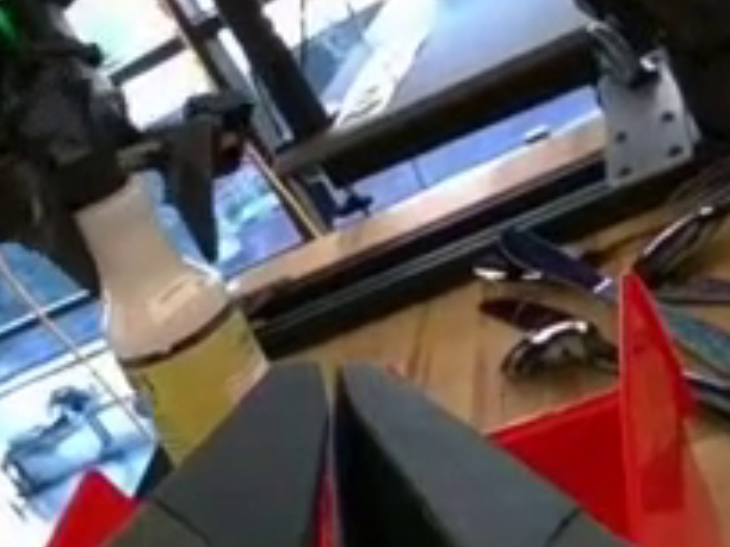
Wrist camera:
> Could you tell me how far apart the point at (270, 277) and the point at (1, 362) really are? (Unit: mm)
~3339 millimeters
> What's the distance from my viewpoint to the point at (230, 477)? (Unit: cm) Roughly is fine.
The camera is 8 centimeters from the point at (230, 477).
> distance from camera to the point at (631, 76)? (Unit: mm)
The point at (631, 76) sits about 816 millimeters away.
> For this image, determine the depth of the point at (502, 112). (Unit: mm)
I'd estimate 1214 millimeters.
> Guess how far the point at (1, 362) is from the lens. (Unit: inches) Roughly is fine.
Roughly 157 inches from the viewpoint.
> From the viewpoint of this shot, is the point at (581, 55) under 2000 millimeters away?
yep
